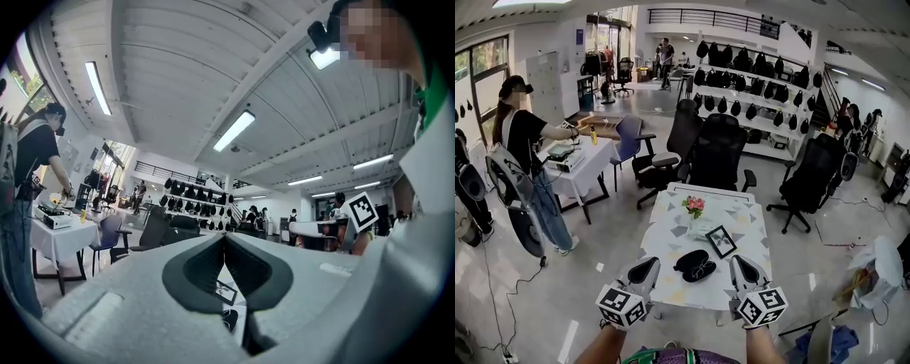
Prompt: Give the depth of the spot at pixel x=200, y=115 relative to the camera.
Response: 1.90 m.

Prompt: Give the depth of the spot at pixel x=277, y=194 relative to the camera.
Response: 5.33 m.

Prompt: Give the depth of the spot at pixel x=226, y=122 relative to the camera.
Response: 2.02 m.

